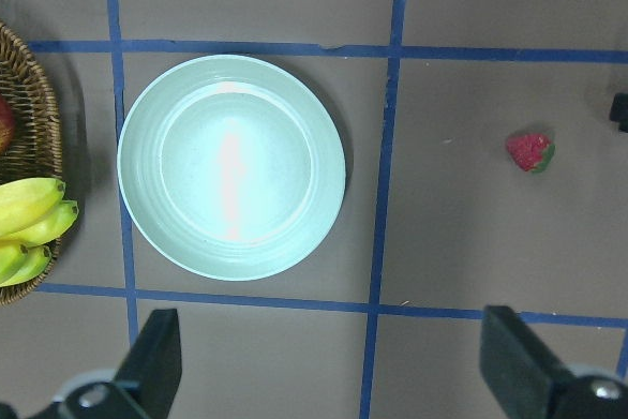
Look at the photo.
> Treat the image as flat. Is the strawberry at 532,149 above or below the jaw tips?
In the image, the strawberry at 532,149 is above the jaw tips.
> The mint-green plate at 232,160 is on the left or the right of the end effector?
left
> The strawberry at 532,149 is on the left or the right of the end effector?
right
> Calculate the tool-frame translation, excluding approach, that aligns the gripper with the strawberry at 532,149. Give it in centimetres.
The gripper should go 17.5 centimetres right and 2.5 centimetres up.
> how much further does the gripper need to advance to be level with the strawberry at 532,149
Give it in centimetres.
Something like 25.9 centimetres.
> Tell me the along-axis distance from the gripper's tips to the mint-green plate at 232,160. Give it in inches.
It's 11.5 inches.
